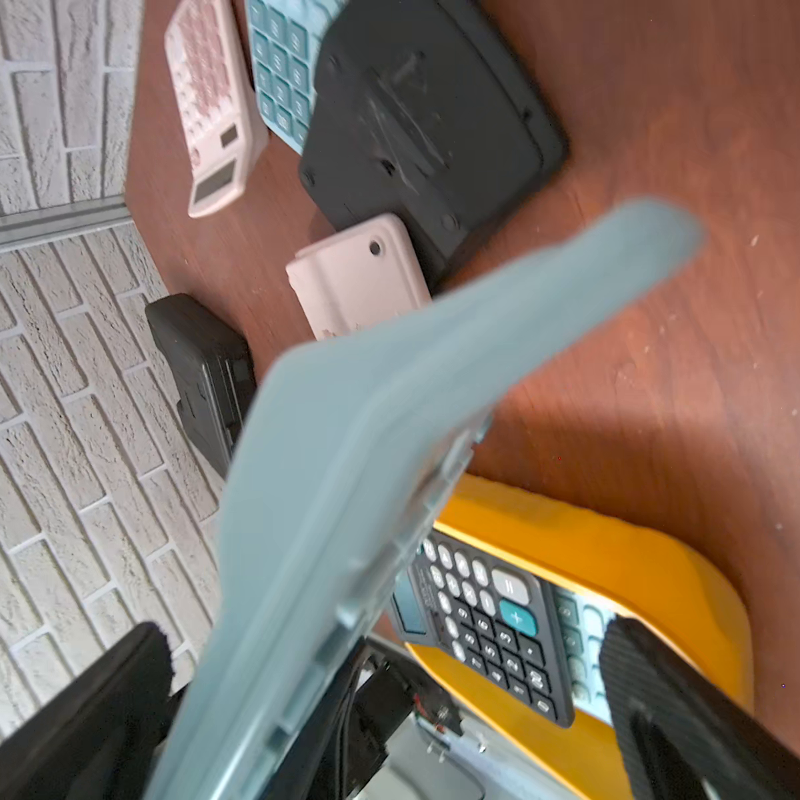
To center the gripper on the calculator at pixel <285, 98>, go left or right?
Left.
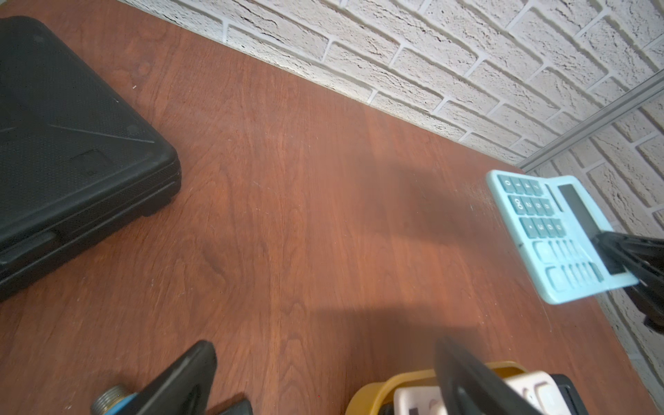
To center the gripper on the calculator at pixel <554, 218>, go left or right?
Right.
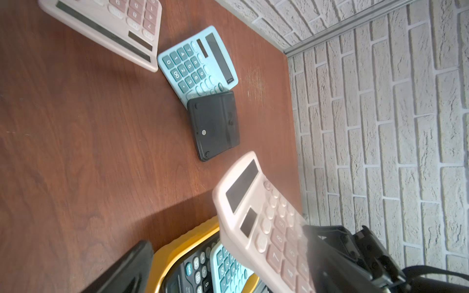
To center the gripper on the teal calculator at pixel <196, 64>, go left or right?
Left.
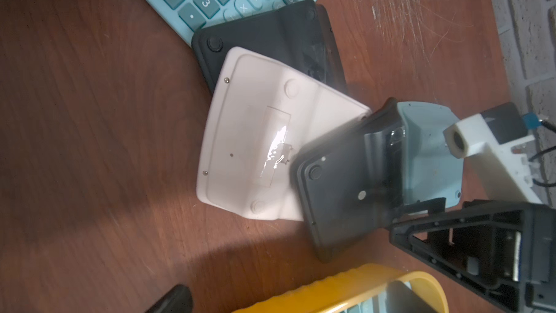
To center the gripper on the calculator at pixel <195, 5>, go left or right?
Left.
